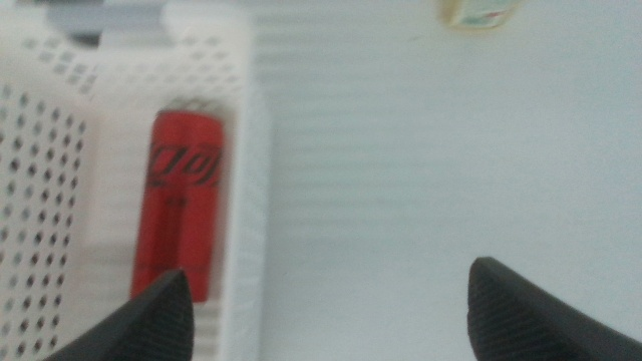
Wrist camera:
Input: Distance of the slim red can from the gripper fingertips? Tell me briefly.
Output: Measured from the fingertips, the slim red can is 9 inches away.
